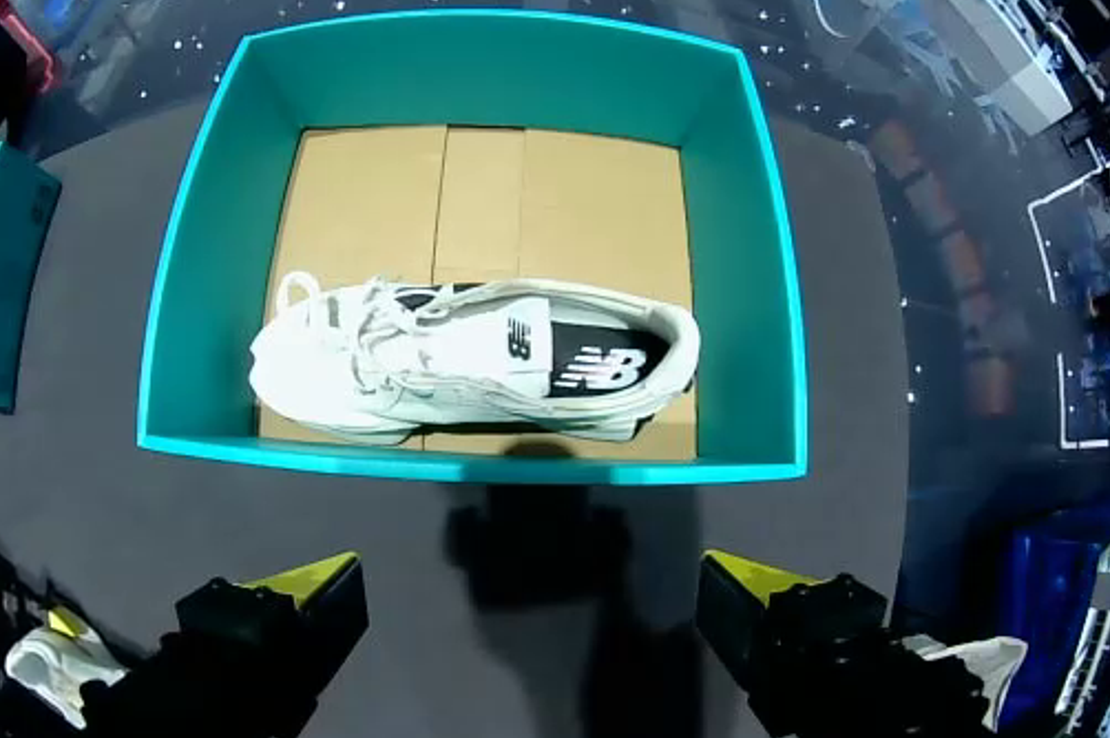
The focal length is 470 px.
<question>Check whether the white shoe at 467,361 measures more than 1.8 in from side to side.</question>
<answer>yes</answer>
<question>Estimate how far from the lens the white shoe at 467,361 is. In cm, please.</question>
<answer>24.7 cm</answer>
